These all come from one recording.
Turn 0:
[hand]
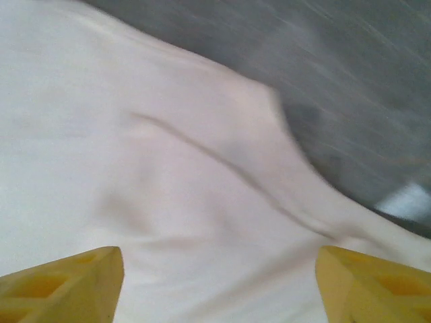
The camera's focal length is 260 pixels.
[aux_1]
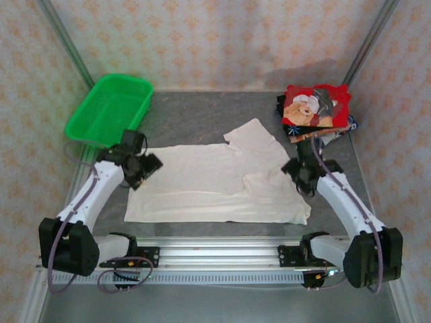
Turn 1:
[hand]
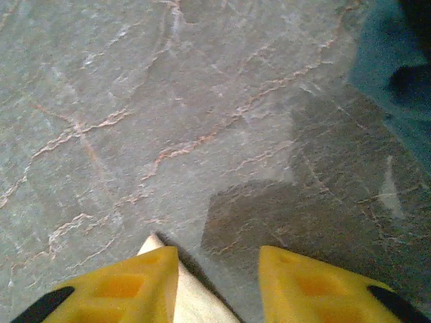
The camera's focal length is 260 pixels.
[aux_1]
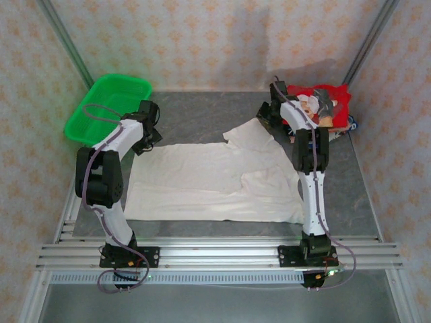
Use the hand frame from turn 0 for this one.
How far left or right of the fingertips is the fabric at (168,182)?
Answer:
3.7 cm to the left
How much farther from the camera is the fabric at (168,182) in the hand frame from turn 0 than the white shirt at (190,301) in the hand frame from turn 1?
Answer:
8.6 cm
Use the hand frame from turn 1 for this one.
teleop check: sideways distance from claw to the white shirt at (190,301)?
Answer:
1.2 cm to the left
